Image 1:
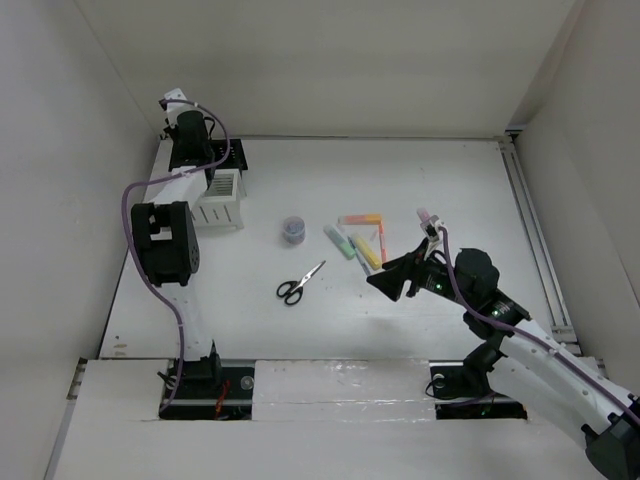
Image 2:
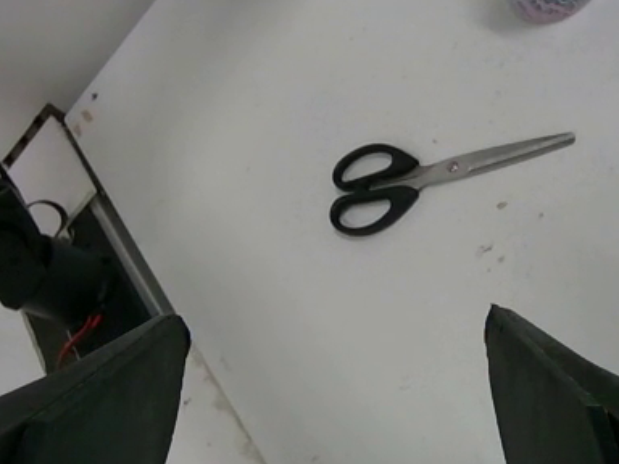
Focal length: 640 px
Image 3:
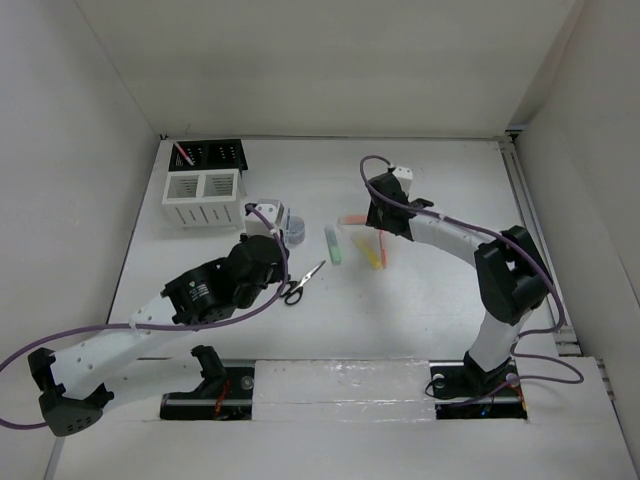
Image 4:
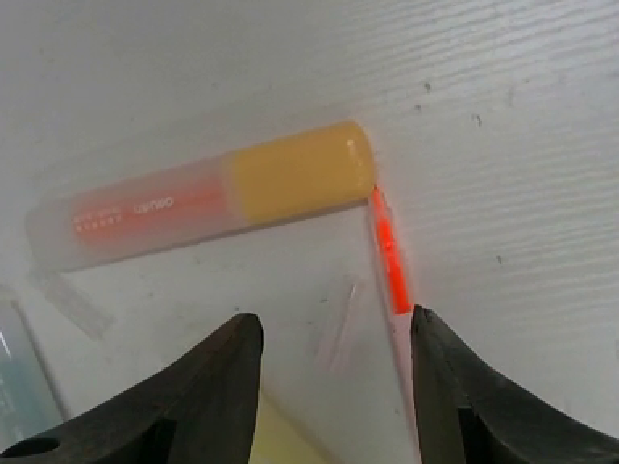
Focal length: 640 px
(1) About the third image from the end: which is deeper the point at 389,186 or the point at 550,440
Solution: the point at 389,186
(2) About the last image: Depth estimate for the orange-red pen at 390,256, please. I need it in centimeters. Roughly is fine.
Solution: 20 centimeters
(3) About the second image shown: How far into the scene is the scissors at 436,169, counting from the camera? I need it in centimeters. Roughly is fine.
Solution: 38 centimeters
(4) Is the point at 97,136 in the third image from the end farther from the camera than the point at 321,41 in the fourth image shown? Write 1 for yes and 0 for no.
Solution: 1
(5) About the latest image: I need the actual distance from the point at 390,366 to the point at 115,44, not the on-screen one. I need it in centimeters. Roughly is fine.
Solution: 14 centimeters
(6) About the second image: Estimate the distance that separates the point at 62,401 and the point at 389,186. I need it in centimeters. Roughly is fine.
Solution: 32 centimeters
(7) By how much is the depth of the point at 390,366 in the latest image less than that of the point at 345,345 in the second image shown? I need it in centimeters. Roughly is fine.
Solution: 17 centimeters
